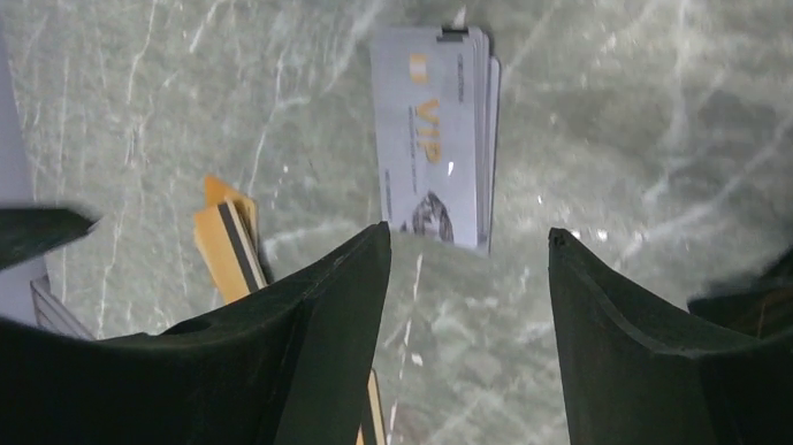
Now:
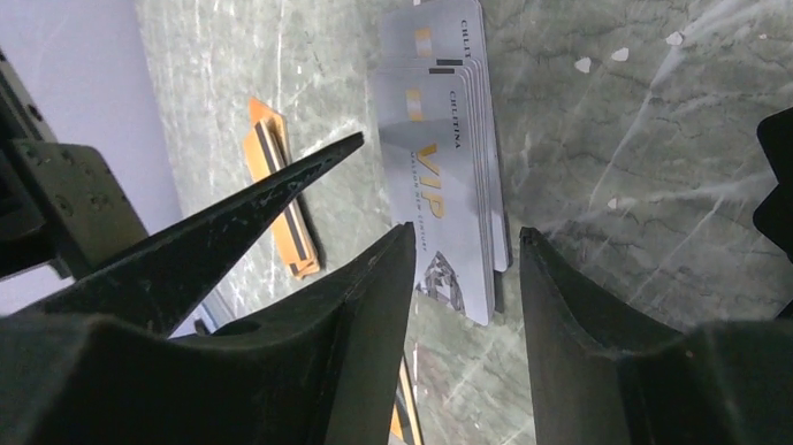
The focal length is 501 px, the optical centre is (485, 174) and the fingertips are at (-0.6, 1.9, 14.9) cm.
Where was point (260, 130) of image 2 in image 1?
[226, 211]
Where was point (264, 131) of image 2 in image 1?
[230, 212]
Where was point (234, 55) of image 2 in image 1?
[187, 132]
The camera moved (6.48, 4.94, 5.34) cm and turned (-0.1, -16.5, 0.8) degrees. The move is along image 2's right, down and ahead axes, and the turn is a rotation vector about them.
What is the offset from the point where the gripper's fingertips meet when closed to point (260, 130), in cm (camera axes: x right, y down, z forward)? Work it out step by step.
In image 1: (226, 211)
Lens distortion: small
Without the rotation = (226, 211) rotated by (0.1, 16.5, -0.8) degrees = (390, 209)
Shift in x = 390 - 260 = 130 px
Pixels from centre = 390 - 485 = -95 px
Depth = (focal length · move right - pixels from centre · move ahead) / shift = (501 · 6.48 - (-95) · 5.34) / 130 = (3246.48 - (-507.3)) / 130 = 3753.78 / 130 = 28.9 cm
Right of the camera = (x - centre x) · depth / focal length = (260 - 485) · 28.9 / 501 = -13.0 cm
Down from the camera = (y - centre y) · depth / focal length = (130 - 174) · 28.9 / 501 = -2.5 cm
Offset = (right, down, depth) - fingertips = (-13.0, -2.5, 28.9) - (-0.6, 1.9, 14.9) = (-12.4, -4.4, 14.0) cm
Would closing now pinch that exact spot? no
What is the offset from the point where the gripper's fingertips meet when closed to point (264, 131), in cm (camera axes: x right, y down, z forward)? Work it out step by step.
In image 1: (230, 212)
Lens distortion: small
Without the rotation = (230, 212) rotated by (0.1, 16.5, -0.8) degrees = (393, 210)
Shift in x = 393 - 264 = 129 px
Pixels from centre = 393 - 485 = -92 px
Depth = (focal length · move right - pixels from centre · move ahead) / shift = (501 · 6.48 - (-92) · 5.34) / 129 = (3246.48 - (-491.28)) / 129 = 3737.76 / 129 = 29.0 cm
Right of the camera = (x - centre x) · depth / focal length = (264 - 485) · 29.0 / 501 = -12.8 cm
Down from the camera = (y - centre y) · depth / focal length = (131 - 174) · 29.0 / 501 = -2.5 cm
Offset = (right, down, depth) - fingertips = (-12.8, -2.5, 29.0) - (-0.6, 1.9, 14.9) = (-12.2, -4.4, 14.1) cm
Would closing now pinch that exact spot? no
